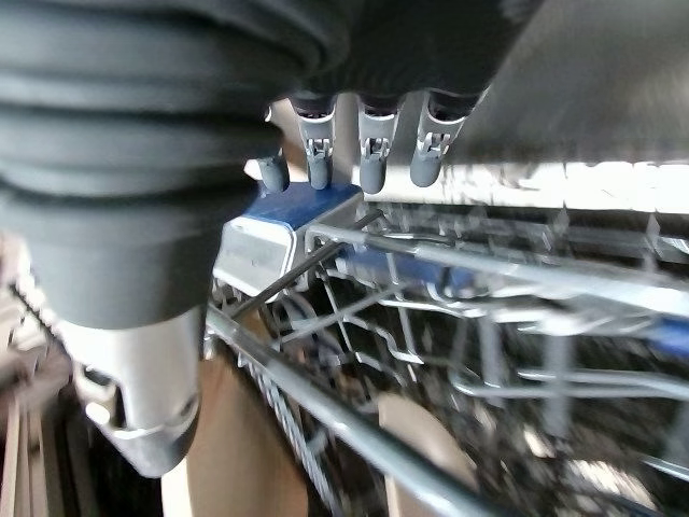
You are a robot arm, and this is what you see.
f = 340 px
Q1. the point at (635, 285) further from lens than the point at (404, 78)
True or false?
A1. True.

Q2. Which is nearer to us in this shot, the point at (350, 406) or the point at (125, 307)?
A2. point at (125, 307)

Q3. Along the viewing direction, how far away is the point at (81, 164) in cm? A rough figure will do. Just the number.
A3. 5

